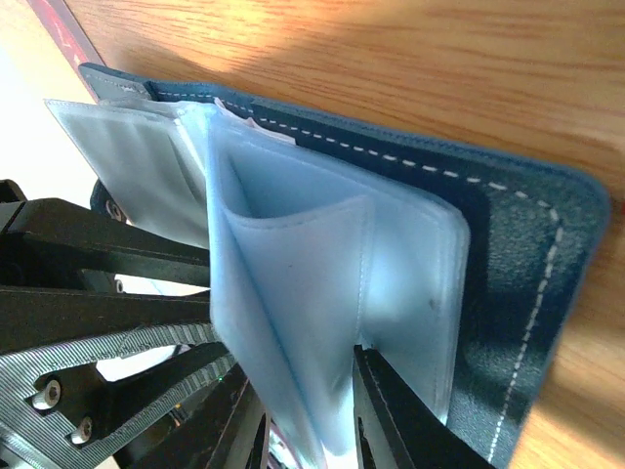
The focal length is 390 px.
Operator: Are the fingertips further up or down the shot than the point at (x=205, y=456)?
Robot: up
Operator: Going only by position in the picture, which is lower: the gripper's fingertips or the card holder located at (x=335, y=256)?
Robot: the gripper's fingertips
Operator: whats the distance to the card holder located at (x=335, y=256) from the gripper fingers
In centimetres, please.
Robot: 4.1
